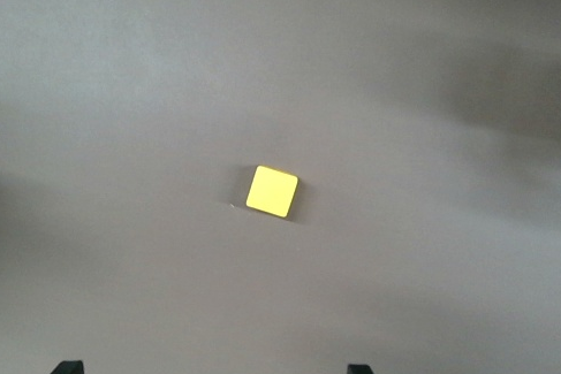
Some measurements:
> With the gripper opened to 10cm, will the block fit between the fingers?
Yes.
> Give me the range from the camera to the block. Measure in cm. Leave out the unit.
52.2
